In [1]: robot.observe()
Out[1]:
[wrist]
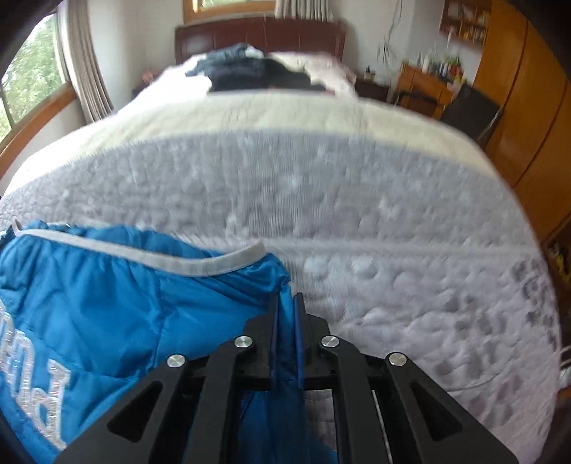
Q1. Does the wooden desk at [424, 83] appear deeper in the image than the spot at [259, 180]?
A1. yes

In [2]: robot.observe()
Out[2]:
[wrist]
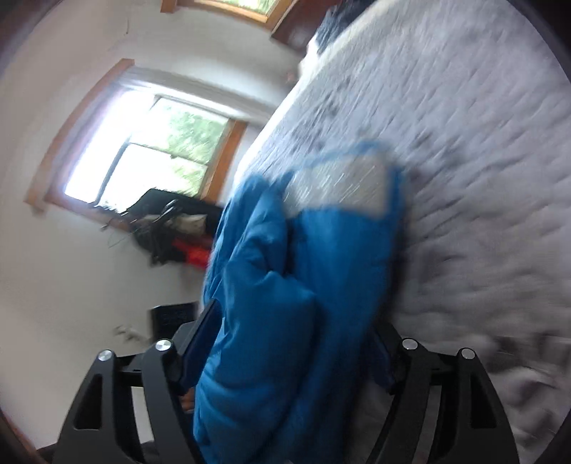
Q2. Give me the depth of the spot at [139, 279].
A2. Looks like 1.391 metres.

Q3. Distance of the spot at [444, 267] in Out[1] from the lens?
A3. Somewhere near 0.136 metres.

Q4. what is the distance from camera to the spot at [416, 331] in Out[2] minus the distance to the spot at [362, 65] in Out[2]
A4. Approximately -0.130 metres.

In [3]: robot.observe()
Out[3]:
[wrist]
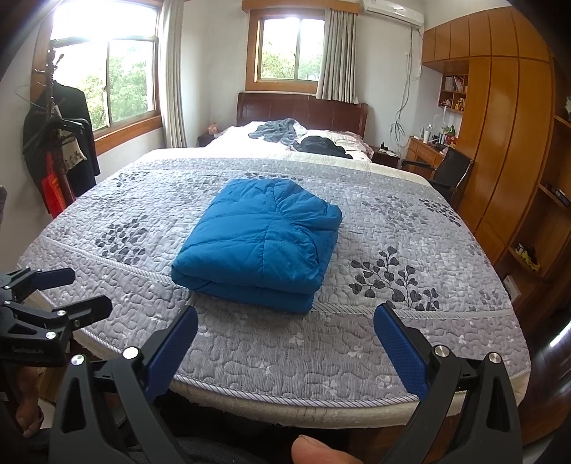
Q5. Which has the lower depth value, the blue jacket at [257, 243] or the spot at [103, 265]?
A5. It looks like the blue jacket at [257, 243] is nearer.

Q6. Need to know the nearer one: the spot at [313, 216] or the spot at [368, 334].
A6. It's the spot at [368, 334].

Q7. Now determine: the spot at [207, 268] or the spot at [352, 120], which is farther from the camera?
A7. The spot at [352, 120] is further.

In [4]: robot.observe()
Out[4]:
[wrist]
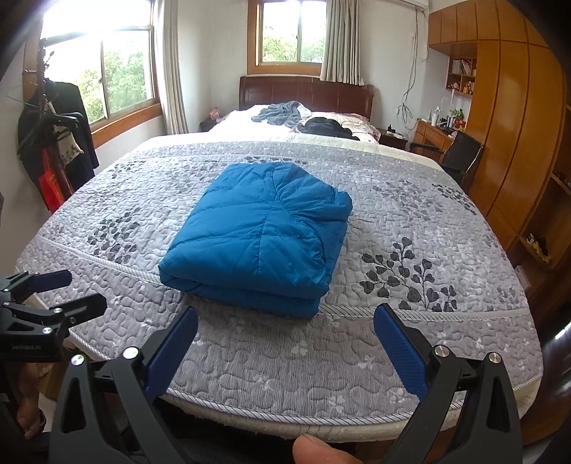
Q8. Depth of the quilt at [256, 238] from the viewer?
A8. I'd estimate 0.256 metres.

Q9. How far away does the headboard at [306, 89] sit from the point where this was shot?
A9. I'd estimate 2.398 metres.

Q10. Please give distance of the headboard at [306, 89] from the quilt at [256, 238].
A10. Estimated: 2.983 metres.

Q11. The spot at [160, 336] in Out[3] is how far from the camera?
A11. Roughly 0.081 metres.

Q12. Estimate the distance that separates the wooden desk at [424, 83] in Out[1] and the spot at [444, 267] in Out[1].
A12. They're about 2.353 metres apart.

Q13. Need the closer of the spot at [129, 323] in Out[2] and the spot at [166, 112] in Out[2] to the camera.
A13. Looks like the spot at [129, 323] in Out[2].

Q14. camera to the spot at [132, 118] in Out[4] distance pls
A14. 1.420 metres from the camera.

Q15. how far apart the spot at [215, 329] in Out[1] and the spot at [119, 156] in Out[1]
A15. About 0.248 metres, straight-line.

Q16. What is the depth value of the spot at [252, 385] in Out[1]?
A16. 0.063 metres, roughly.

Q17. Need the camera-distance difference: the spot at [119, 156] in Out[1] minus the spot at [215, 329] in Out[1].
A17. Roughly 0.095 metres.

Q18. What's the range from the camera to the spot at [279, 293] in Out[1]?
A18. The spot at [279, 293] in Out[1] sits about 0.116 metres away.

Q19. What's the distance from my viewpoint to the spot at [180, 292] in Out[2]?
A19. It's about 1.546 metres away.

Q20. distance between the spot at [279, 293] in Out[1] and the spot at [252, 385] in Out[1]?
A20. Just about 0.058 metres.

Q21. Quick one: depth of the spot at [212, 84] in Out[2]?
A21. The spot at [212, 84] in Out[2] sits about 1.779 metres away.

